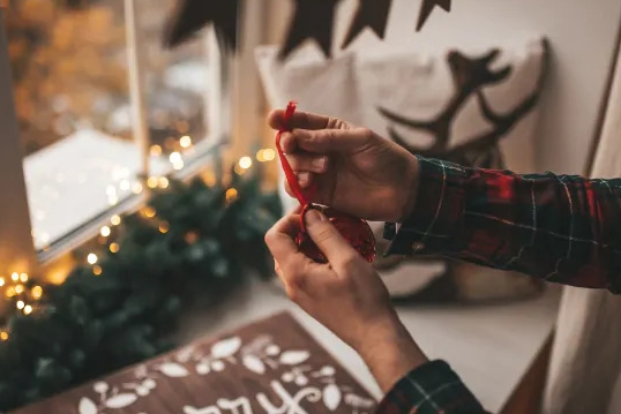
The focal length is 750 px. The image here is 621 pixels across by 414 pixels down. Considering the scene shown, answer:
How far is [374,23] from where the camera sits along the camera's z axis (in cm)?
61

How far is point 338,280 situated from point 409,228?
0.19 metres

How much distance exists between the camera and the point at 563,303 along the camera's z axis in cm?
110

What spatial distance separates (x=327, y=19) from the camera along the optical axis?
56 cm

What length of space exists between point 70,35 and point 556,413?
39.8 inches

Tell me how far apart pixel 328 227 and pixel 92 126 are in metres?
0.92

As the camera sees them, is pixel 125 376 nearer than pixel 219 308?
Yes

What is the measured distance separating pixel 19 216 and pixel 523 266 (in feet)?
2.40

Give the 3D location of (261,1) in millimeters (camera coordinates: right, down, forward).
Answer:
(-93, -391, 1446)

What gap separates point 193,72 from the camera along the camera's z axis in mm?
1508

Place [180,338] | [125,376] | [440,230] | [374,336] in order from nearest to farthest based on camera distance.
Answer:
[374,336] < [440,230] < [125,376] < [180,338]

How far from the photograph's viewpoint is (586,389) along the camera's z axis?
1093 mm

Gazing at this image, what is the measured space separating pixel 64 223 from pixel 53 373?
32 cm

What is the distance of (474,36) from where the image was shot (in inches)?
43.2

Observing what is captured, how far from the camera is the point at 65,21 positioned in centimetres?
128

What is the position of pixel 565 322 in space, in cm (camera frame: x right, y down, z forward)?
(38, 17, 109)

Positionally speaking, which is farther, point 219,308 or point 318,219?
point 219,308

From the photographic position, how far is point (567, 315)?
1.09 meters

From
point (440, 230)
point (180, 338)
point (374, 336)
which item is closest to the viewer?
point (374, 336)

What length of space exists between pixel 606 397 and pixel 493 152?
1.35 feet

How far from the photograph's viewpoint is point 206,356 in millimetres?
1104

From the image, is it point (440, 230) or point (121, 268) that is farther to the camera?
point (121, 268)

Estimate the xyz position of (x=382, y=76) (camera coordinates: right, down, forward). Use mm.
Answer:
(113, -204, 1182)
